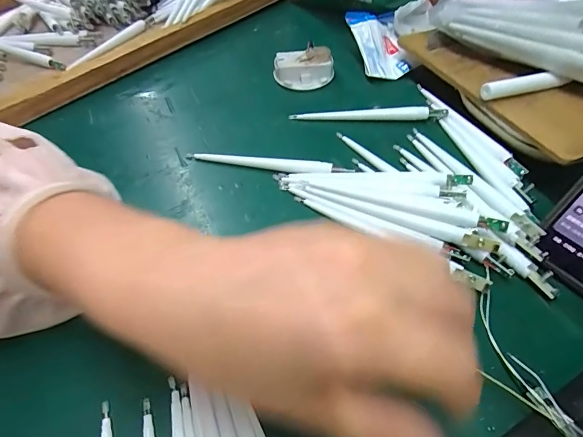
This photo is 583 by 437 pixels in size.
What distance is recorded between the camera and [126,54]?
0.402 meters

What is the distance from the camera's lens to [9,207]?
17.4cm

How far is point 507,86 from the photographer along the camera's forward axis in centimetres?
29.4

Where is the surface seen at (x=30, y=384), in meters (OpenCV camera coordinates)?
(-0.159, 0.101, 0.226)

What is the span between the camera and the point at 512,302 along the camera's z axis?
23.3 centimetres

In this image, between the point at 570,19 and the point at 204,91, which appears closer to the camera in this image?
the point at 570,19

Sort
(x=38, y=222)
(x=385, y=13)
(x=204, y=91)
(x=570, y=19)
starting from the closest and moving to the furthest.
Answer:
(x=38, y=222), (x=570, y=19), (x=204, y=91), (x=385, y=13)

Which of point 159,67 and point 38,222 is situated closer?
point 38,222

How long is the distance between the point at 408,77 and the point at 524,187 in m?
0.173

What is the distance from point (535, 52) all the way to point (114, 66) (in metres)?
0.398

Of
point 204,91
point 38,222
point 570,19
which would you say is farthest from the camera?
point 204,91

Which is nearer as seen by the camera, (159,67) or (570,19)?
(570,19)

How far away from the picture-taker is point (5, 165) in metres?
0.182

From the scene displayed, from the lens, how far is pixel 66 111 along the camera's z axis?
379 mm

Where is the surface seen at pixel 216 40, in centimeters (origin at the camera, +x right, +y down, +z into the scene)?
(-9.3, -22.1, 46.3)

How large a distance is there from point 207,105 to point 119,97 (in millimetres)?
95

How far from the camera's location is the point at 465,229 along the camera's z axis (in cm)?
24.3

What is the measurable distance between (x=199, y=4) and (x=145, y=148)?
24.5 cm

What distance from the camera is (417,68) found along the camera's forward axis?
389 millimetres

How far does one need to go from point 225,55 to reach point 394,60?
0.640 feet

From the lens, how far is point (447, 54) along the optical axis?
36.0 cm

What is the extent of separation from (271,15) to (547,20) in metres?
0.329

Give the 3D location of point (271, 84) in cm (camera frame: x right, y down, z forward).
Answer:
(-2.1, -14.1, 39.4)
